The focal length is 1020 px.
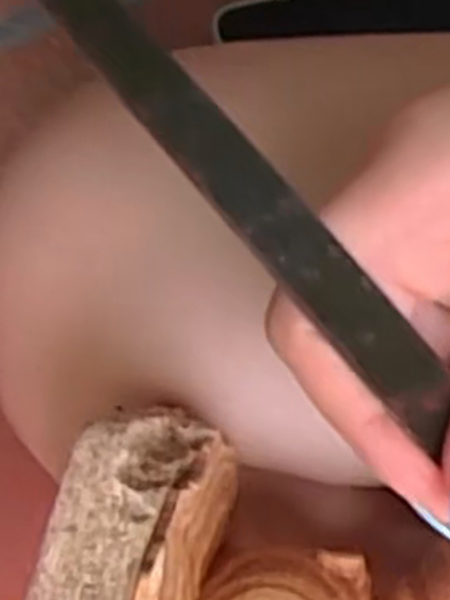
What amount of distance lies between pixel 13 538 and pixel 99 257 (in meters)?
0.160

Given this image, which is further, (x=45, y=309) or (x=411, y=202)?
(x=45, y=309)

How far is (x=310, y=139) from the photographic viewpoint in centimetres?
24.0

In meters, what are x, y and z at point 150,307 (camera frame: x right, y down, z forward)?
(-0.017, 0.002, 0.244)

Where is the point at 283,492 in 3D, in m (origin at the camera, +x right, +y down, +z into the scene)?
(0.015, 0.048, 0.254)

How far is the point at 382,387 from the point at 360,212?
0.031m

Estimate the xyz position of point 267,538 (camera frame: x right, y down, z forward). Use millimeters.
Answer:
(11, 59, 253)

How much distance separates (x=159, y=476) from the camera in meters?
0.200

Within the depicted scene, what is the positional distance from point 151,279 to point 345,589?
86 millimetres

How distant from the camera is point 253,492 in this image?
25.7cm

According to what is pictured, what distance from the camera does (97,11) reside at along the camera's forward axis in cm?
17.2

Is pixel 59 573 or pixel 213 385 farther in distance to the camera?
pixel 213 385

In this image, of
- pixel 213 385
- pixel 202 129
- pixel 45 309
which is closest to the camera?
pixel 202 129

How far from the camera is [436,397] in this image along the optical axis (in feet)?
0.597

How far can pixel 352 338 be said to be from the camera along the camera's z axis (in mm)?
179

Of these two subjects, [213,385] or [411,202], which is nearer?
[411,202]

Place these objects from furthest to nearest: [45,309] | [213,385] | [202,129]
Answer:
1. [45,309]
2. [213,385]
3. [202,129]

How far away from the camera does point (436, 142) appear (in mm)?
177

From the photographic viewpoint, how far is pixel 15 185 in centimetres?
27.3

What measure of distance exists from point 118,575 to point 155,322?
0.073 m

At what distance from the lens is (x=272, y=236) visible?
0.580 feet

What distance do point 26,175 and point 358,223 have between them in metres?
0.118

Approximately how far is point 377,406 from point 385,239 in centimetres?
3.0
